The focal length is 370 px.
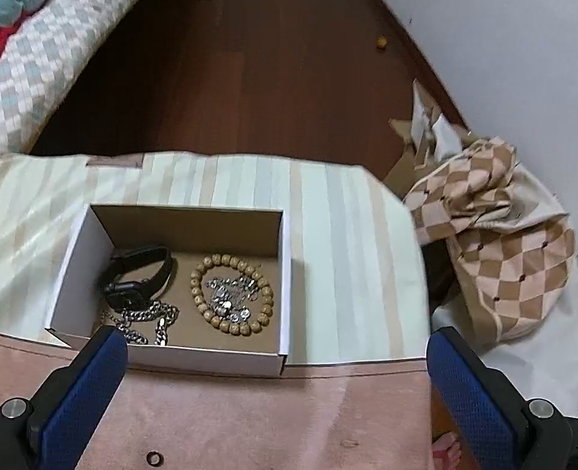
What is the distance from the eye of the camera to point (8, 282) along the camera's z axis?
287mm

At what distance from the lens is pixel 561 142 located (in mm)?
646

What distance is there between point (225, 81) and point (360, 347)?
46.36 inches

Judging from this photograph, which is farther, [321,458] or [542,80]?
[542,80]

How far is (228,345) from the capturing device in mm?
297

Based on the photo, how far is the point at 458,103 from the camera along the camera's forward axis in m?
1.113

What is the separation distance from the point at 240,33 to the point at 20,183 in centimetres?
136.8

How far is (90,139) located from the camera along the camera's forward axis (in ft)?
3.422

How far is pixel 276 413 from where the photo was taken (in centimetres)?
26.9

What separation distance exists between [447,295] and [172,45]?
1434 mm

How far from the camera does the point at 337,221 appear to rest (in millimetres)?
368

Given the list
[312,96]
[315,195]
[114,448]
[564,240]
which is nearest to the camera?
[114,448]

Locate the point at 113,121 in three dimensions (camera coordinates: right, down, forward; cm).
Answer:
(-58.7, -37.8, 109.6)

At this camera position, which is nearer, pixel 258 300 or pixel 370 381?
pixel 370 381

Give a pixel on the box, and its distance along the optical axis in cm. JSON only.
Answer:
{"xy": [183, 291], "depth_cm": 32.3}

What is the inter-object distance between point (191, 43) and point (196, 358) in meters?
1.518

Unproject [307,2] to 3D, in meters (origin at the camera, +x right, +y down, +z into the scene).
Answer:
(0.108, -1.251, 1.714)

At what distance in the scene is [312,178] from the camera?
0.397 meters
